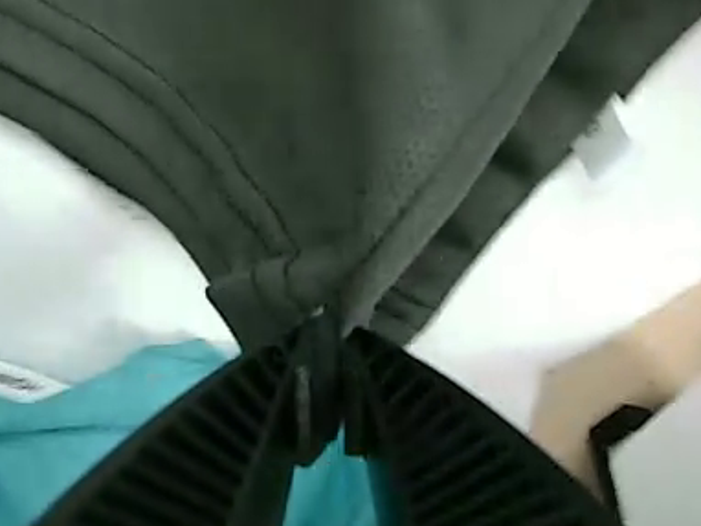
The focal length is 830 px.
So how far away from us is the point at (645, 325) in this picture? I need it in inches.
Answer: 9 in
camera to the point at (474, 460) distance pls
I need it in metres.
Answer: 0.10 m
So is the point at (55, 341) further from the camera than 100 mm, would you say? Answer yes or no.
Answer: yes
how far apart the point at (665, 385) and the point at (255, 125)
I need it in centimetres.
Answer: 14 cm
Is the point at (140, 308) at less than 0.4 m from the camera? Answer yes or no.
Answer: yes
